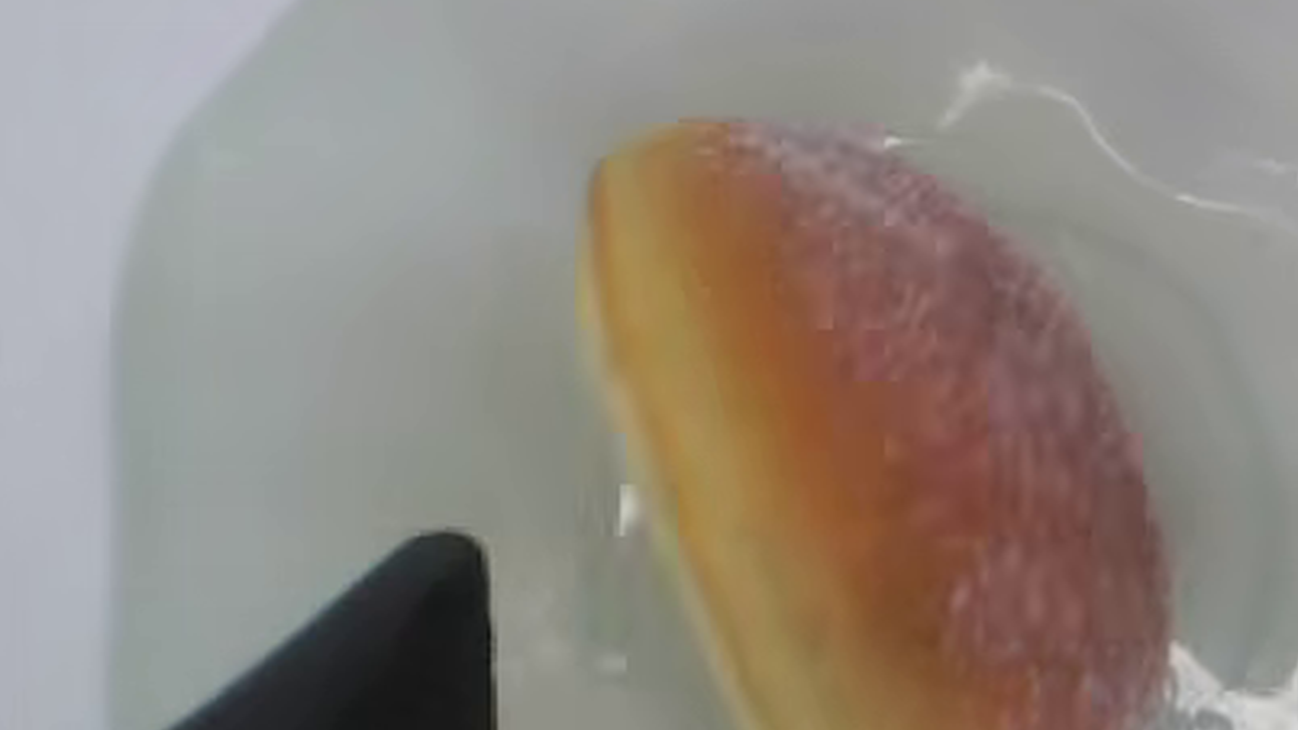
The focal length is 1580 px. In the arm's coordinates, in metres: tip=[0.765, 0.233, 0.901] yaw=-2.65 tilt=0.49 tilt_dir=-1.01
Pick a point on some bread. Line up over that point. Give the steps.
Bread: pixel (886, 521)
Where the gripper would land: (923, 606)
Gap right in the picture ≈ -0.003 m
Gap up in the picture ≈ 0.007 m
Picture right, in the arm's axes = (cos(yaw), sin(yaw)) = (cos(-2.65), sin(-2.65)) = (-0.882, -0.472)
Picture up, in the arm's axes = (-sin(yaw), cos(yaw)) = (0.472, -0.882)
Move = gap right * picture right + gap up * picture up = -0.003 * (-0.882, -0.472) + 0.007 * (0.472, -0.882) = (0.006, -0.005) m
Goal = tip + move = (0.765, 0.233) + (0.006, -0.005) = (0.771, 0.228) m
Length of the move = sqrt(0.006^2 + (-0.005)^2) = 0.008 m
Lined up already (within 0.02 m)? 0.008 < 0.02, so yes
